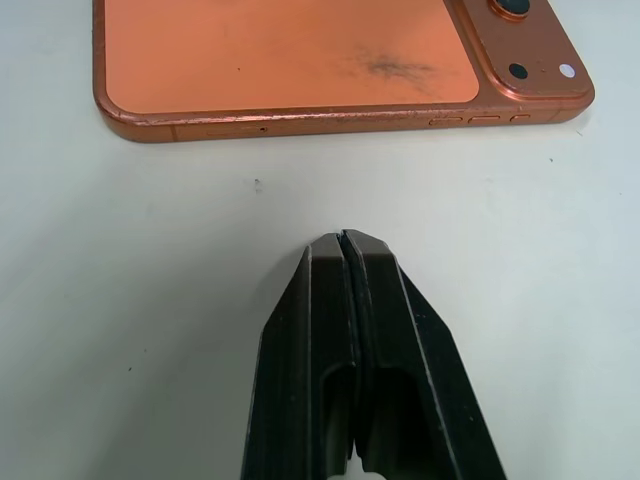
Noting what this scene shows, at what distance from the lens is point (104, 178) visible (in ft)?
0.329

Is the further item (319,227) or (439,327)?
(319,227)

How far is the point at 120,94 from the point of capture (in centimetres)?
10.1

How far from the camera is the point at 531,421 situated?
9.8cm

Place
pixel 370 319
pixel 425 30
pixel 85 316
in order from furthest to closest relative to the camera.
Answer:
pixel 425 30 > pixel 85 316 > pixel 370 319

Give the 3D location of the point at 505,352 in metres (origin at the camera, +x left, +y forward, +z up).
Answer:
(-0.050, 0.104, -0.030)

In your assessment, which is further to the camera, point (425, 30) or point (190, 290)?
point (425, 30)

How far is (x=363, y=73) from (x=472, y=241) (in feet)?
0.193

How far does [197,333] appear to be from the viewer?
0.091 metres

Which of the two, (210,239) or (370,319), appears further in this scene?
(210,239)

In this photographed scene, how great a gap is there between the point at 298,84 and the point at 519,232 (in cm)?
7.9

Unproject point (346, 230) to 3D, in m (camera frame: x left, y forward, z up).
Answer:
(-0.008, 0.096, 0.002)

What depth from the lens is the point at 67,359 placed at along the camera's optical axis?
0.085 m

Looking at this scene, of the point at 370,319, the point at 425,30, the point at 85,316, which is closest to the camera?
the point at 370,319

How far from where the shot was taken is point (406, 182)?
0.377 ft

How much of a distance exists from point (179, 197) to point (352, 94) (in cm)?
5.6

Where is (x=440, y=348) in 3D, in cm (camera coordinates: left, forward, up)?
(-2.0, 6.2, -1.7)

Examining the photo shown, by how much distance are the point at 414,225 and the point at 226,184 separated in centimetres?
5.2

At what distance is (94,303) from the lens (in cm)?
9.1

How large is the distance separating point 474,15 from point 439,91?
37 millimetres

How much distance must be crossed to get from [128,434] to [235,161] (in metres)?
0.070

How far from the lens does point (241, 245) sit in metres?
0.100

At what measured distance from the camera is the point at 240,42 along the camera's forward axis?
113 millimetres
